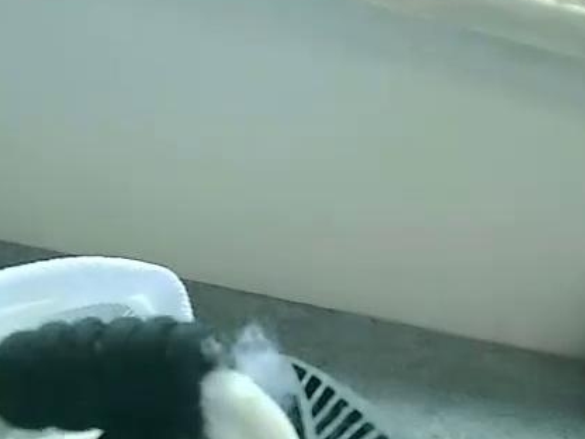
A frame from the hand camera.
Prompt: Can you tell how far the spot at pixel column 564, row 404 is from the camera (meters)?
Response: 0.472 meters.

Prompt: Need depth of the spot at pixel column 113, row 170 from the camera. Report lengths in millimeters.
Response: 474 millimeters.

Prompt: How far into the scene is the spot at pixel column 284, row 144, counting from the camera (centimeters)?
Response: 45.9 centimeters.

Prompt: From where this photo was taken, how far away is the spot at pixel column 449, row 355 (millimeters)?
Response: 501 millimeters.

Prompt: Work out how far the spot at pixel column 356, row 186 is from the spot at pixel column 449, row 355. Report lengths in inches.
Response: 6.2 inches.

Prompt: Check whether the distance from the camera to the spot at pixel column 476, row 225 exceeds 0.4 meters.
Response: Yes.

